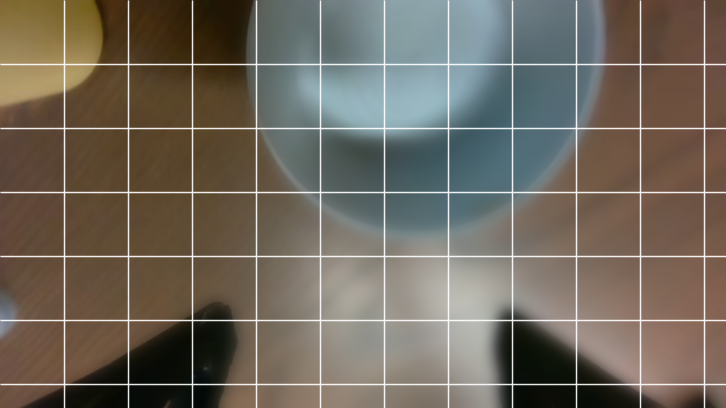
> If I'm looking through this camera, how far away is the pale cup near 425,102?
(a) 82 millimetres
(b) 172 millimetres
(b)
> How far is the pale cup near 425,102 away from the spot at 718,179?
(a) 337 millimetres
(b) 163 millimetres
(b)
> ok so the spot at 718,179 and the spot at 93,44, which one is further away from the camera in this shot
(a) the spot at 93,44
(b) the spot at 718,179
(b)
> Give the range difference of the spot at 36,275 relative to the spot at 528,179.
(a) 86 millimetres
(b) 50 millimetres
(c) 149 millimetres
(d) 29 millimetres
(b)
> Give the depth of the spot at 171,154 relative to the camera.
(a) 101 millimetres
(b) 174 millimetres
(b)
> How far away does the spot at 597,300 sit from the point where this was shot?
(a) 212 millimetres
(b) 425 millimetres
(a)
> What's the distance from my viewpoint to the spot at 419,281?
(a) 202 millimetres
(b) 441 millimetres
(a)
